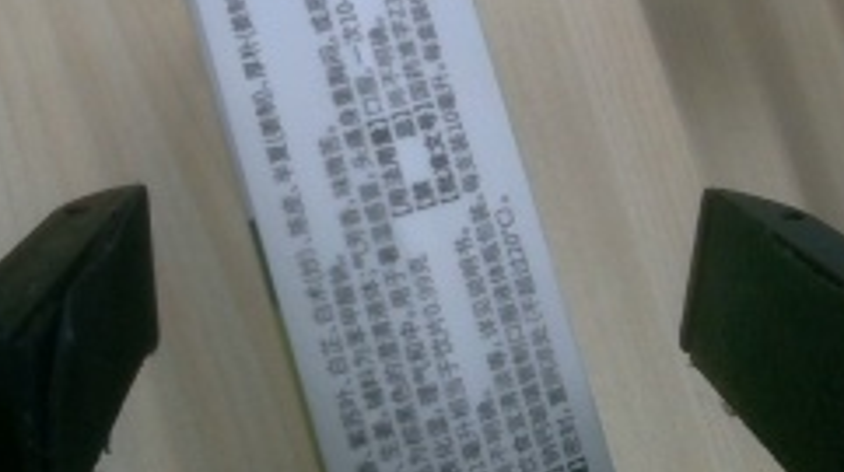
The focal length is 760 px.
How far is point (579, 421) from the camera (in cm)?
7.2
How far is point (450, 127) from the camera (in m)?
0.073
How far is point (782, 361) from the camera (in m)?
0.084
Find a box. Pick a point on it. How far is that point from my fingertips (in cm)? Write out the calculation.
Where the fingertips would meet: pixel (409, 222), depth ≈ 11.2 cm
Box: pixel (397, 180), depth ≈ 7.2 cm
Forward = object depth − fingertip depth = 7.2 − 11.2 = -4.0 cm
Right of the fingertips ≈ -0.4 cm
Down from the fingertips ≈ -0.6 cm
Distance = √(forward² + right² + down²) = √((-4.0)² + (-0.4)² + (-0.6)²) = 4.1 cm
